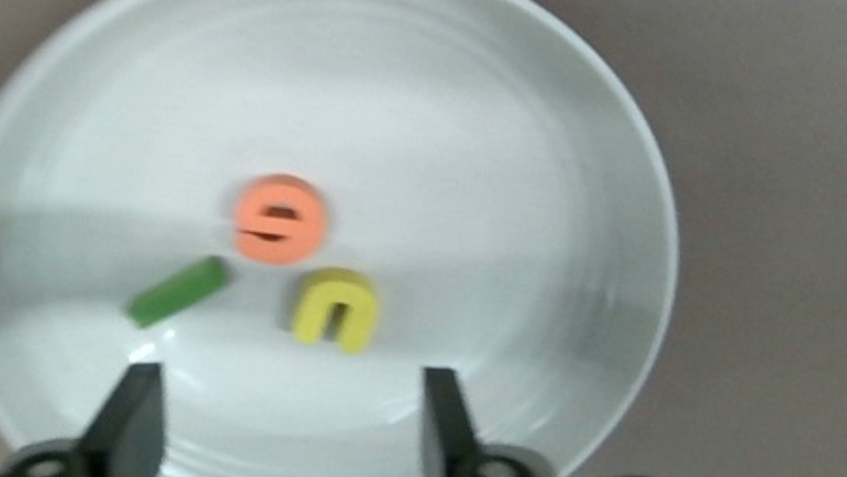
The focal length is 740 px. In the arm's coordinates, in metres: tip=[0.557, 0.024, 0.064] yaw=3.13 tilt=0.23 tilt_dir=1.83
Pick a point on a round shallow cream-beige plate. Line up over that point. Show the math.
Round shallow cream-beige plate: at (492, 137)
Where the gripper would land: (293, 270)
Offset right in the picture ≈ 0.057 m
Offset up in the picture ≈ 0.042 m
Picture right, in the arm's axes = (cos(yaw), sin(yaw)) = (cos(3.13), sin(3.13)) = (-1.000, 0.012)
Picture up, in the arm's axes = (-sin(yaw), cos(yaw)) = (-0.012, -1.000)
Move = offset right × picture right + offset up × picture up = 0.057 × (-1.000, 0.012) + 0.042 × (-0.012, -1.000) = (-0.058, -0.041) m
Goal = tip + move = (0.557, 0.024) + (-0.058, -0.041) = (0.499, -0.017) m
Length of the move = √((-0.058)² + (-0.041)²) = 0.071 m
Lined up already (within 0.02 m)? 0.071 ≥ 0.02, so no
